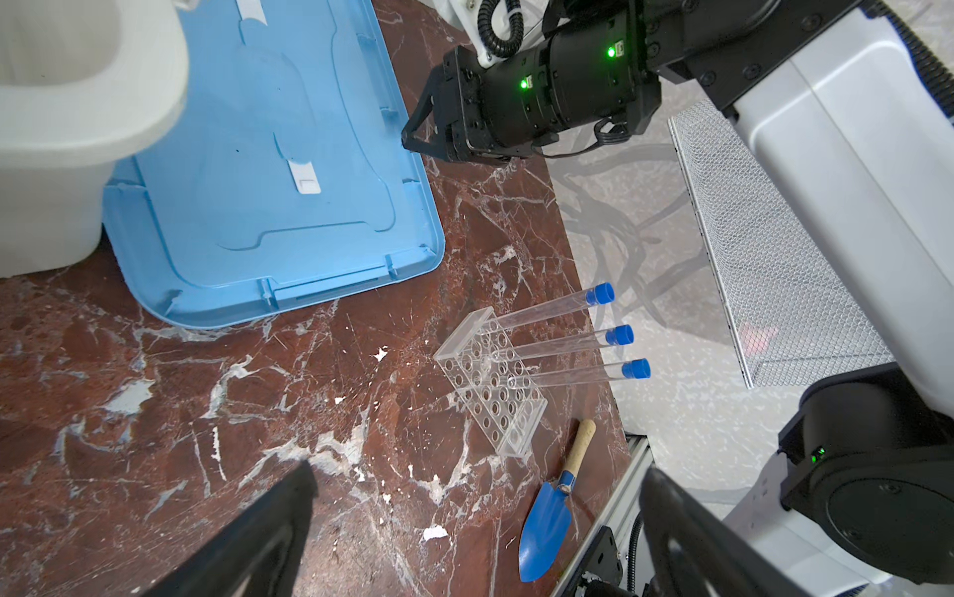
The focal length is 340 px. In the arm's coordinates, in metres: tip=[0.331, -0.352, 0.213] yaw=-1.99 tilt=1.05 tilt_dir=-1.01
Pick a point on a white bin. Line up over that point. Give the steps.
White bin: at (94, 58)
Going straight down, the gripper lands at: (267, 453)
Gap right in the image ≈ -0.098 m
Gap up in the image ≈ 0.094 m
Image right, in the arm's axes = (cos(yaw), sin(yaw)) = (cos(-1.99), sin(-1.99)) = (-0.407, -0.913)
Image up, in the arm's axes = (-sin(yaw), cos(yaw)) = (0.913, -0.407)
Move = gap right × image right + gap up × image up = -0.098 × (-0.407, -0.913) + 0.094 × (0.913, -0.407) = (0.126, 0.051) m
Goal = tip + move = (0.331, -0.352) + (0.126, 0.051) = (0.457, -0.301) m
Length of the move = √(0.126² + 0.051²) = 0.136 m
Already lined up (within 0.02 m)? 0.136 ≥ 0.02, so no
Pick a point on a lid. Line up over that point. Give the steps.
Lid: at (273, 212)
Going straight down, the gripper lands at: (267, 453)
Gap right in the image ≈ -0.028 m
Gap up in the image ≈ 0.162 m
Image right, in the arm's axes = (cos(yaw), sin(yaw)) = (cos(-1.99), sin(-1.99)) = (-0.407, -0.913)
Image up, in the arm's axes = (-sin(yaw), cos(yaw)) = (0.913, -0.407)
Move = gap right × image right + gap up × image up = -0.028 × (-0.407, -0.913) + 0.162 × (0.913, -0.407) = (0.159, -0.040) m
Goal = tip + move = (0.331, -0.352) + (0.159, -0.040) = (0.490, -0.392) m
Length of the move = √(0.159² + (-0.040)²) = 0.164 m
Already lined up (within 0.02 m)? 0.164 ≥ 0.02, so no
